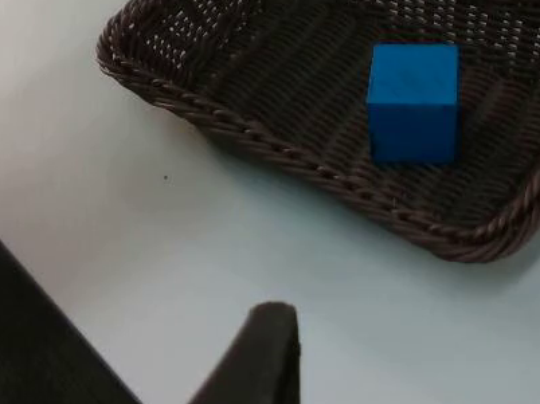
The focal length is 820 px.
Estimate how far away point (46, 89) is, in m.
0.566
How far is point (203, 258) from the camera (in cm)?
46.3
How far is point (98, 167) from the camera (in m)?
0.515
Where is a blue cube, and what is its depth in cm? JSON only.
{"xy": [411, 101], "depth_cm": 44.1}
